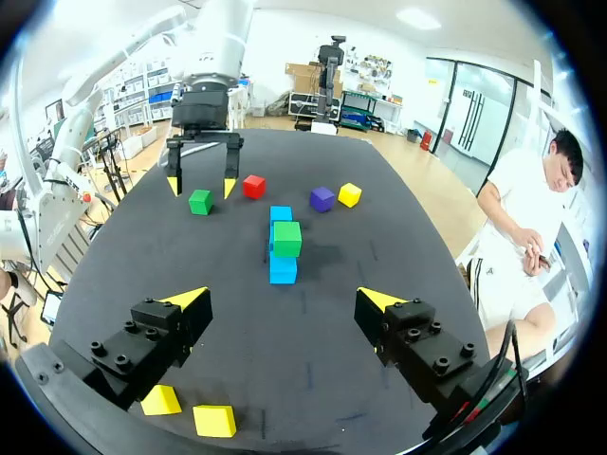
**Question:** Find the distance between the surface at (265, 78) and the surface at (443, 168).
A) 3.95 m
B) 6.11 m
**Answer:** A

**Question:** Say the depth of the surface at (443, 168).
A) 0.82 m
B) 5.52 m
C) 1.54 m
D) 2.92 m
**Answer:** D

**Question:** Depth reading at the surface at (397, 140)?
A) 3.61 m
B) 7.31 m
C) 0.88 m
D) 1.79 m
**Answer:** A

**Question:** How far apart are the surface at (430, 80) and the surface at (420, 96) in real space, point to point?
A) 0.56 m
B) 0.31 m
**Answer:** A

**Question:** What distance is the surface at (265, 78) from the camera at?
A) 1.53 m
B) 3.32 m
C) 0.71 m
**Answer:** B

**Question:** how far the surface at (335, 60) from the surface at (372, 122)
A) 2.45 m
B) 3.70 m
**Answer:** A

